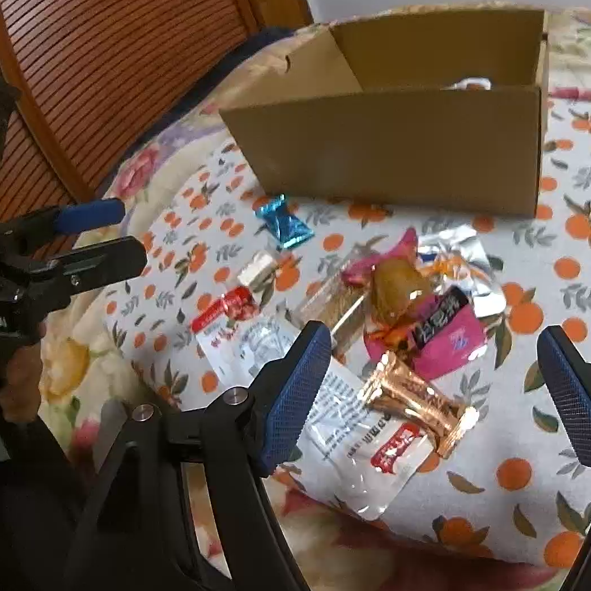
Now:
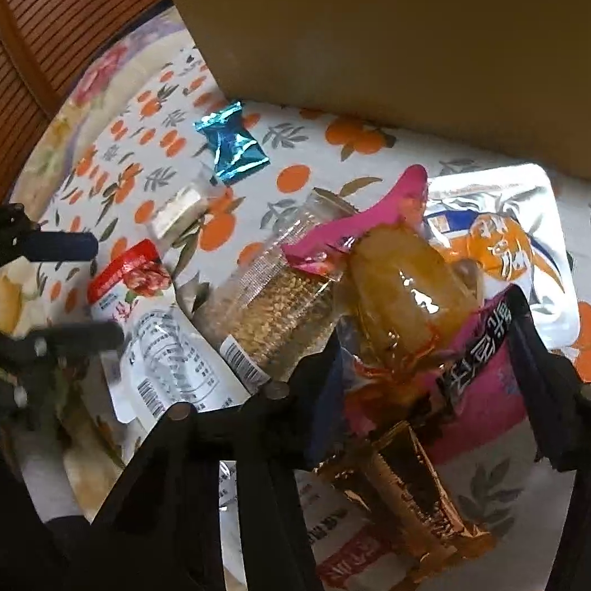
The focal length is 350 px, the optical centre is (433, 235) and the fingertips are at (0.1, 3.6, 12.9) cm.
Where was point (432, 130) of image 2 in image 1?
[412, 202]
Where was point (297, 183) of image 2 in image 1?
[336, 244]
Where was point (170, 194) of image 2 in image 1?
[245, 260]
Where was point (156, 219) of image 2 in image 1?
[241, 275]
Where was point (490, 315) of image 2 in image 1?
[442, 300]
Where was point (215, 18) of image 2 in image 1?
[261, 143]
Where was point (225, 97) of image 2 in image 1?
[266, 192]
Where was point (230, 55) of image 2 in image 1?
[273, 166]
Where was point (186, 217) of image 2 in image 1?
[263, 272]
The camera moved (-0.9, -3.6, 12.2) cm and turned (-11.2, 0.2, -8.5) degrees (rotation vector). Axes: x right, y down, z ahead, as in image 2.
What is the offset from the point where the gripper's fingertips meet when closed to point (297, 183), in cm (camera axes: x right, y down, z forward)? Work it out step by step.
Same point in image 1: (336, 244)
Lens distortion: too large to triangulate
Depth ≈ 18.5 cm
Right of the camera ≈ -7.7 cm
Down from the camera ≈ -3.0 cm
Offset = (right, down, depth) - fingertips = (-7.7, -3.0, 18.5) - (0.1, 3.6, 12.9) = (-7.8, -6.6, 5.6) cm
Between the fingers? no
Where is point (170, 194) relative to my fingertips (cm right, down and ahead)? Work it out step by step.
Same point in image 1: (245, 260)
Lens distortion: too large to triangulate
Depth ≈ 19.3 cm
Right of the camera ≈ -18.5 cm
Down from the camera ≈ -2.9 cm
Offset = (right, down, depth) - fingertips = (-18.5, -2.9, 19.3) - (0.1, 3.6, 12.9) = (-18.6, -6.5, 6.4) cm
Between the fingers? no
